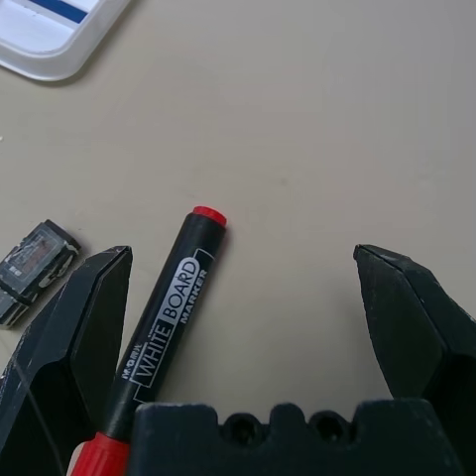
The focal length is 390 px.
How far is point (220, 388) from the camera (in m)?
0.15
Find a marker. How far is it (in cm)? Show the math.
Pixel: (163, 316)
Endpoints: (132, 337), (172, 355)
Apparent size = √((172 − 132)² + (355 − 337)²) = 44 px
Actual size ≈ 1.6 cm
Distance from the camera = focal length × actual size / apparent size = 390 × 1.6 / 44 = 14.2 cm
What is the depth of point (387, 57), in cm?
21.3
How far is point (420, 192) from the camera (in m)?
0.19
